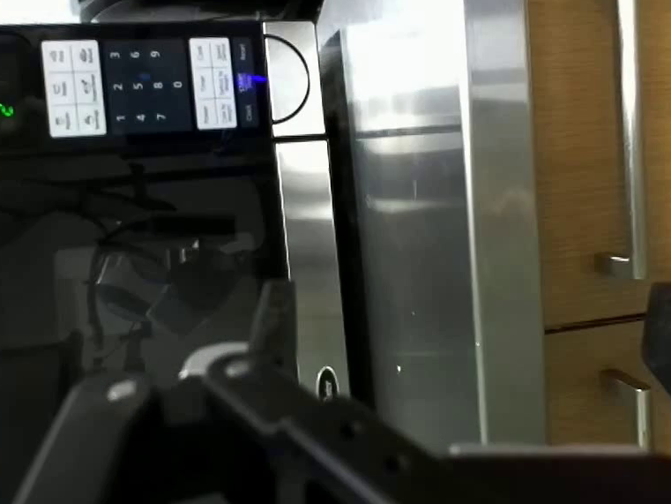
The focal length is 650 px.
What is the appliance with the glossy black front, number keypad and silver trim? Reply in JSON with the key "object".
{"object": "microwave"}

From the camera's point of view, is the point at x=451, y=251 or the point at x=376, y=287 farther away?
point at x=376, y=287

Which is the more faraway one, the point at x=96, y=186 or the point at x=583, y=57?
point at x=96, y=186

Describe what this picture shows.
A sideways view of a black and silver microwave on a stainless steel surface, with wooden cabinet fronts with metal handles to the right and a blurry dark gripper in the foreground.

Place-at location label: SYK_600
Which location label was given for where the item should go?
SYK_600

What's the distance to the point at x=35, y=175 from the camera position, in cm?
44.8

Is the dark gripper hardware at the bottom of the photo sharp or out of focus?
Out of focus

